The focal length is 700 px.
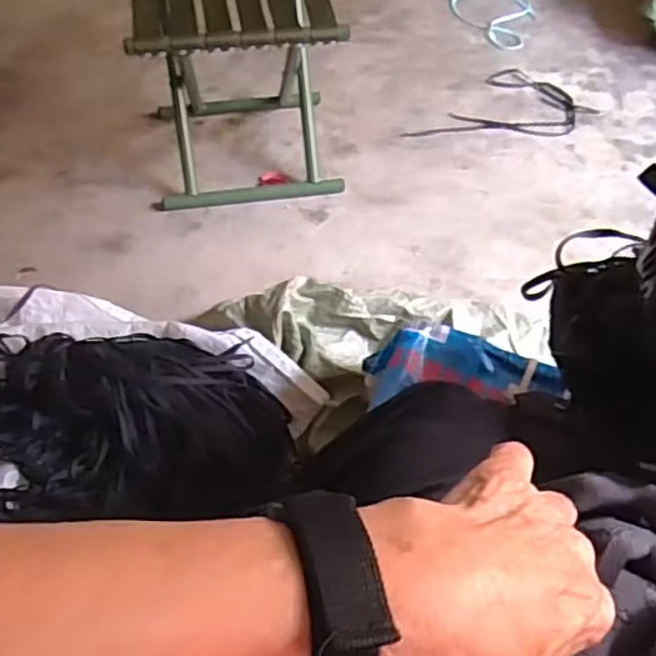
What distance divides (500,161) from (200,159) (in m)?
0.539

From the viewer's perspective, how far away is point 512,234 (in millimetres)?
1175

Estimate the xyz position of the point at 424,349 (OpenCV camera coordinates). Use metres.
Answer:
(0.106, 0.023, 0.770)

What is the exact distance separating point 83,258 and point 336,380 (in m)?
0.484

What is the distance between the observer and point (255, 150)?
128.6 cm

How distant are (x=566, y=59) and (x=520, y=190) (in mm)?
414

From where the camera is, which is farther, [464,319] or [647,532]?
[464,319]

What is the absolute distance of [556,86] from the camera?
1.414 metres

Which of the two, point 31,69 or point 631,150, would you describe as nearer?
point 631,150

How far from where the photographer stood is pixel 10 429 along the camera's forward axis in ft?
2.815

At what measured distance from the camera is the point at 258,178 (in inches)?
48.92

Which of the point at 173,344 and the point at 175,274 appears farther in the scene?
the point at 175,274

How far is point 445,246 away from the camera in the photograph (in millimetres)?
1139

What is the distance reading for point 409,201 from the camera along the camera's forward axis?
3.970ft

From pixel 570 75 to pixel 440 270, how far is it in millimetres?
618

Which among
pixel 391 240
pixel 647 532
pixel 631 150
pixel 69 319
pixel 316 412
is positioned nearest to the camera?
pixel 647 532

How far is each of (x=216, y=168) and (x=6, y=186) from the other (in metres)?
0.358

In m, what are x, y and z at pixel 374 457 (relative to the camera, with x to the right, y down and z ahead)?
(0.029, 0.080, 0.432)

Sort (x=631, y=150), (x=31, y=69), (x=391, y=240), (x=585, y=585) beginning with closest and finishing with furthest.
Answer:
(x=585, y=585), (x=391, y=240), (x=631, y=150), (x=31, y=69)

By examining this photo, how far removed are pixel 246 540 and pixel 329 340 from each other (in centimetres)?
71.7

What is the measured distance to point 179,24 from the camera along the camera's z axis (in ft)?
3.265

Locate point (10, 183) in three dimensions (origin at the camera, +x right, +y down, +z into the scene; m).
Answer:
(-0.546, -0.249, 1.209)

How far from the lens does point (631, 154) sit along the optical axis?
1285 millimetres
